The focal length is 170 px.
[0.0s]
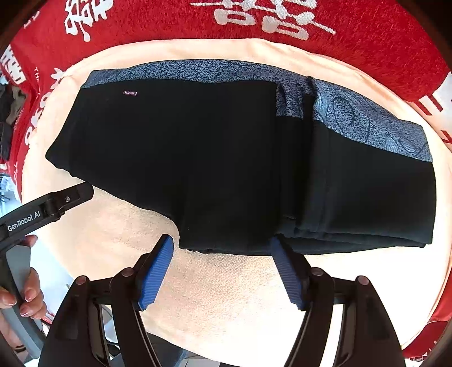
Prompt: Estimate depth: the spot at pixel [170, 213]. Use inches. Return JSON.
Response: {"value_in": 5.9}

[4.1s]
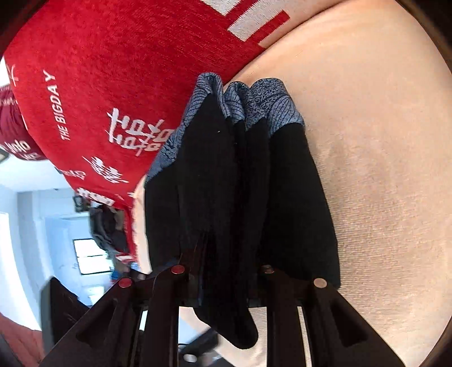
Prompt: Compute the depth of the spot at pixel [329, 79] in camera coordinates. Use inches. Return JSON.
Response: {"value_in": 3.8}

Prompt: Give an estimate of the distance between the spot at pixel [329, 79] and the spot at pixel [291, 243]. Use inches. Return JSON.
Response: {"value_in": 5.0}

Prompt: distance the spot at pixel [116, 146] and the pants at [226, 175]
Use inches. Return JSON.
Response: {"value_in": 14.1}

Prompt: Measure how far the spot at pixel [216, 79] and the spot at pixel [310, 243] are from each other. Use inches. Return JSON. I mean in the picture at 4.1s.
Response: {"value_in": 5.2}

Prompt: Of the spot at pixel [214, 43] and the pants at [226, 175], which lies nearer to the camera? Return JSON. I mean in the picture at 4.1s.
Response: {"value": "pants at [226, 175]"}

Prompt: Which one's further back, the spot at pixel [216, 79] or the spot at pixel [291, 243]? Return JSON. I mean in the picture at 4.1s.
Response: {"value": "spot at pixel [216, 79]"}

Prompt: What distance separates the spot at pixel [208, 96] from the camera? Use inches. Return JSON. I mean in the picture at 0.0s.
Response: {"value_in": 6.2}

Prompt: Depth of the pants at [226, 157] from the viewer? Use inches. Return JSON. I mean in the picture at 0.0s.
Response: {"value_in": 5.4}

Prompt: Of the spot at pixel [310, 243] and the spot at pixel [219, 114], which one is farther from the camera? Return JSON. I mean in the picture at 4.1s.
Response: {"value": "spot at pixel [219, 114]"}

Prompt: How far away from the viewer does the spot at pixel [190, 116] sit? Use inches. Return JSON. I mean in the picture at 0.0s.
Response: {"value_in": 6.2}

